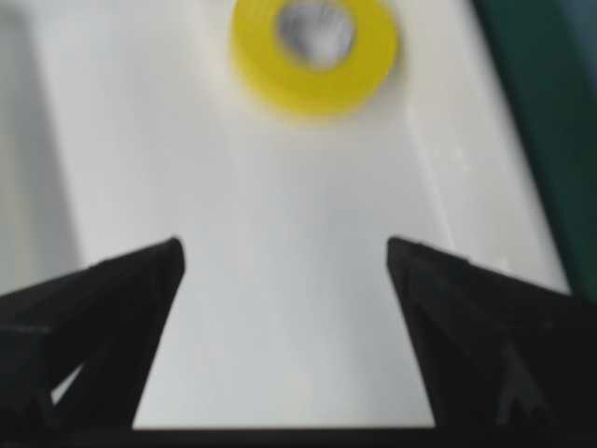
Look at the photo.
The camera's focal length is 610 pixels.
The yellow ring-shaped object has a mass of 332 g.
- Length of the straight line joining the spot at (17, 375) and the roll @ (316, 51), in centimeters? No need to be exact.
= 23
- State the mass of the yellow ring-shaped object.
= The yellow ring-shaped object has a mass of 332 g.
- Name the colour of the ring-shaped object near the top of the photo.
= The ring-shaped object is yellow.
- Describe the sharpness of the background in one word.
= Blurry
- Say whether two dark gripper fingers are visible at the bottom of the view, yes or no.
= Yes, both are visible.
